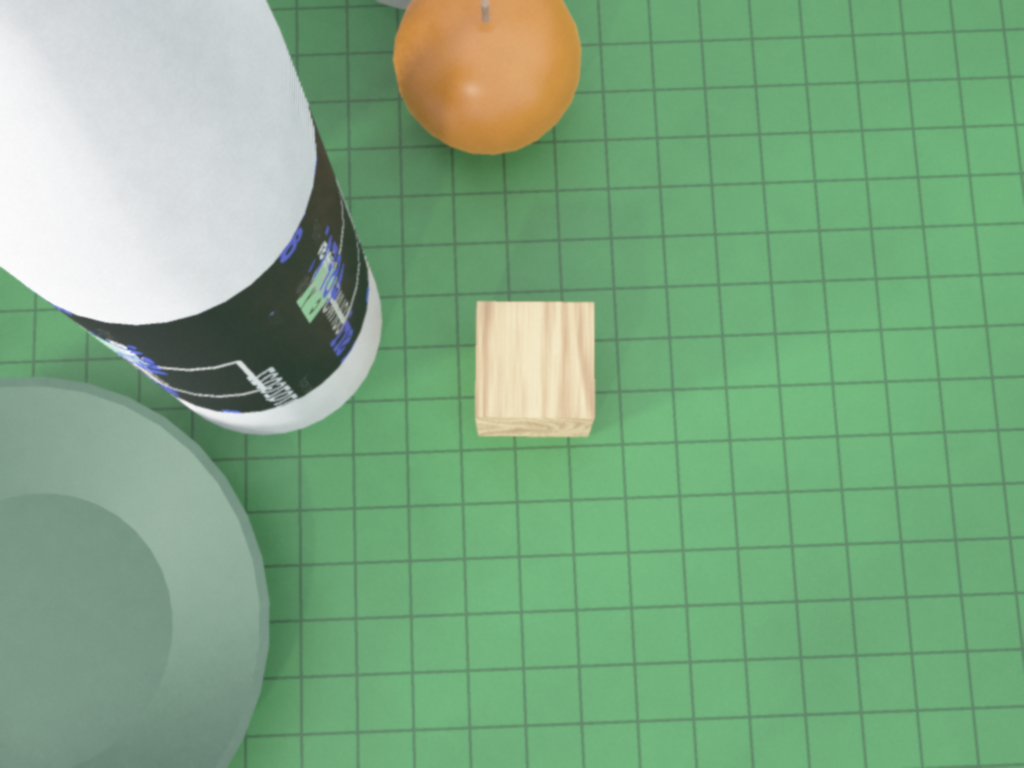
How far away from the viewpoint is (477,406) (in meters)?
0.402

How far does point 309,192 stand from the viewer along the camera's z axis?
29.4 cm

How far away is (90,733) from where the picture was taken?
0.414 metres

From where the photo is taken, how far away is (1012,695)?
42.0cm

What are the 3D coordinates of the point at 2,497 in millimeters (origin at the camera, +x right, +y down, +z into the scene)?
(-164, 36, 428)

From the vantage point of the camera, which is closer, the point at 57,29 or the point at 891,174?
the point at 57,29

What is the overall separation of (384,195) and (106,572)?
0.153m

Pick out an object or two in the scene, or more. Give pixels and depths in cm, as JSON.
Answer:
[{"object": "block", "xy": [534, 368], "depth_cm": 40.4}]

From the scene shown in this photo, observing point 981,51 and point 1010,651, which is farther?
point 981,51

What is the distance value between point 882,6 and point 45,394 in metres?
0.310

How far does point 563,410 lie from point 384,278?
0.086m

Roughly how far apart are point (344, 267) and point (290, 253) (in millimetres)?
55

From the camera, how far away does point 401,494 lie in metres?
0.432

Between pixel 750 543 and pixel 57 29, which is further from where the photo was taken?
pixel 750 543

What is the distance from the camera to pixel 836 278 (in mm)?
446

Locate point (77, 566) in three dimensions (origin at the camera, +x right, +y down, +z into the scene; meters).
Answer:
(-0.138, 0.058, 0.424)

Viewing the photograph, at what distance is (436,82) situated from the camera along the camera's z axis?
0.410 metres

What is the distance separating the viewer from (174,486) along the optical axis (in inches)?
16.43
